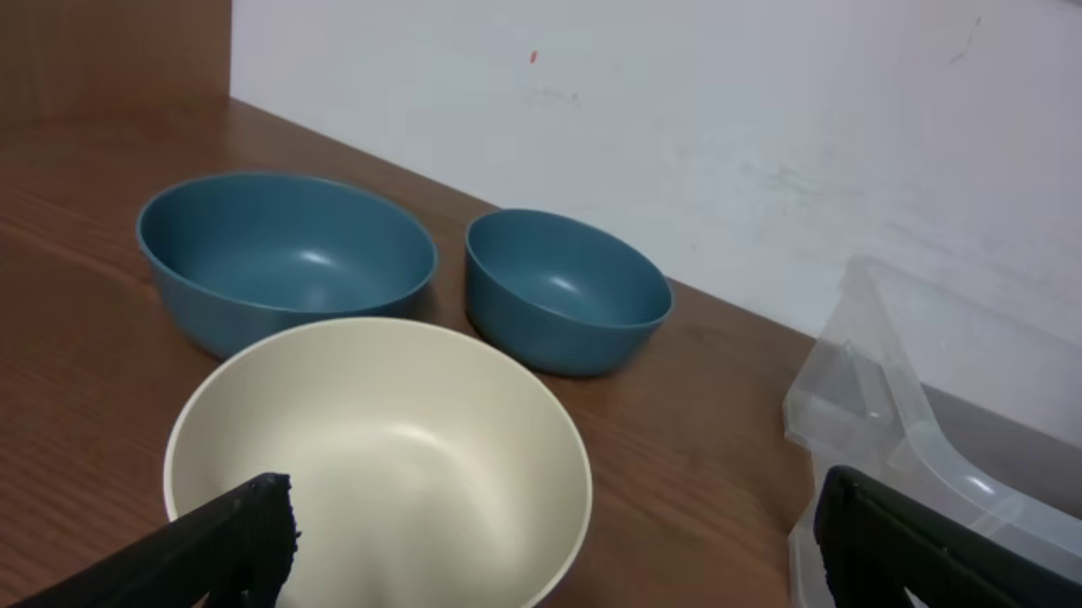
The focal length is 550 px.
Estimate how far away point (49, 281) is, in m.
0.335
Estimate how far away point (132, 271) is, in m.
0.364
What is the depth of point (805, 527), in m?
0.086
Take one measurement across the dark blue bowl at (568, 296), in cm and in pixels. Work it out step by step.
Actual size ≈ 15.7 cm
Opposite edges: (467, 249), (646, 338)
Size in the image = sqrt((646 - 467)^2 + (338 - 249)^2) = 200 px
